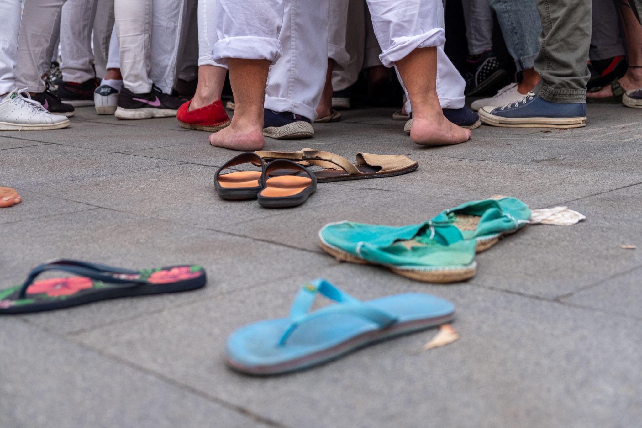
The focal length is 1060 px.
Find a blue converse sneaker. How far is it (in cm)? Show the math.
Position in the image: (535, 114)
Edges: (479, 113), (585, 114)
Size in the image = √((585 − 479)² + (114 − 113)²) = 106 px
Real size ≈ 23.0 cm
Distance = focal length × real size / size in the image = 1060 × 23.0 / 106 = 230.0 cm
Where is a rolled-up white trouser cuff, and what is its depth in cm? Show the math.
Position in the image: (246, 49)
Edges: (212, 50), (281, 48)
Size in the image = √((281 − 212)² + (50 − 48)²) = 69 px
Real size ≈ 12.8 cm
Distance = focal length × real size / size in the image = 1060 × 12.8 / 69 = 196.6 cm
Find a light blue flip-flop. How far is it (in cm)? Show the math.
Position in the image: (329, 328)
Edges: (227, 351), (449, 301)
Size in the image = √((449 − 227)² + (351 − 301)²) = 228 px
Real size ≈ 24.9 cm
Distance = focal length × real size / size in the image = 1060 × 24.9 / 228 = 115.8 cm
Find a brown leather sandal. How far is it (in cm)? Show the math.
Position in the image: (344, 165)
Edges: (254, 152), (416, 169)
Size in the image = √((416 − 254)² + (169 − 152)²) = 163 px
Real size ≈ 27.3 cm
Distance = focal length × real size / size in the image = 1060 × 27.3 / 163 = 177.5 cm
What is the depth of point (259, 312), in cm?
122.4
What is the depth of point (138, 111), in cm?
269.6
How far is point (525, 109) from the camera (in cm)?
229.8
